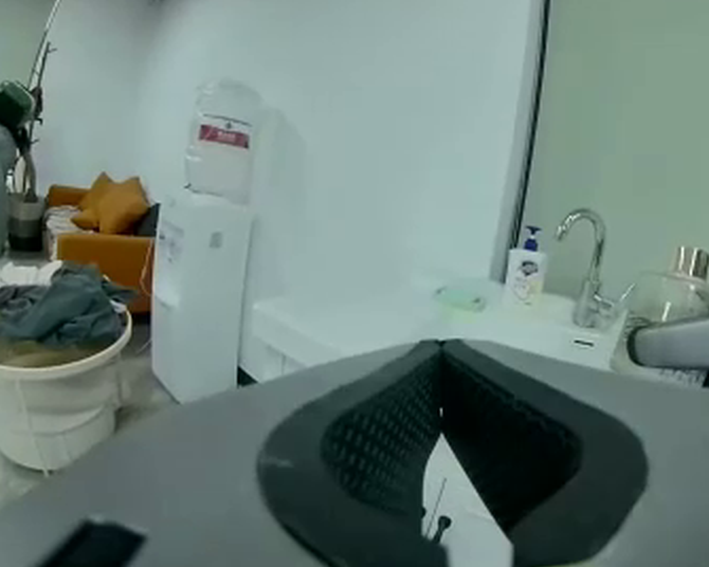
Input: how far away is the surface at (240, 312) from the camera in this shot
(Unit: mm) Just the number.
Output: 1473
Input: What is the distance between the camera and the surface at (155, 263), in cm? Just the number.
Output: 134.6
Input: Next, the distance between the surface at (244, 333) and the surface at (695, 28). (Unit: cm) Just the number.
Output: 208.6
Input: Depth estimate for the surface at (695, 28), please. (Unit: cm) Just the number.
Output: 39.2
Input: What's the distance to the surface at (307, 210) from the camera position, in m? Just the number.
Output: 1.181
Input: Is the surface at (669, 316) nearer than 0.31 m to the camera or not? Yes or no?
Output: yes
